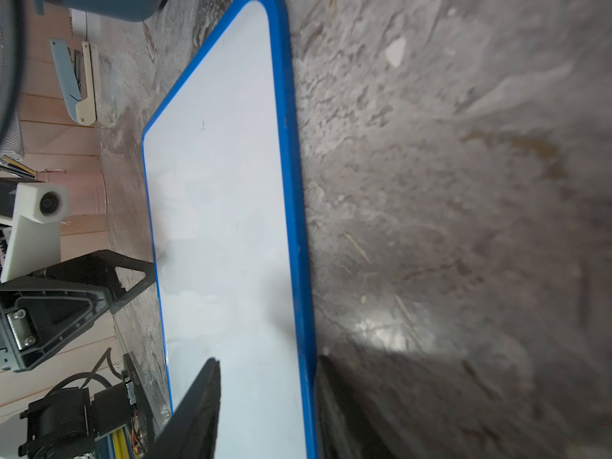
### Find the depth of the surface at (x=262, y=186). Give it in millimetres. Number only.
107

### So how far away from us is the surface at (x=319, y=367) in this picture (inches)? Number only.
3.6

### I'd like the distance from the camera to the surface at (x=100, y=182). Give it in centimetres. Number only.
51.5

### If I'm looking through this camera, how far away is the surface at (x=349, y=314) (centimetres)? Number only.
9.0

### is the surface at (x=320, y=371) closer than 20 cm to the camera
Yes

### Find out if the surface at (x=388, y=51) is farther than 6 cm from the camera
Yes

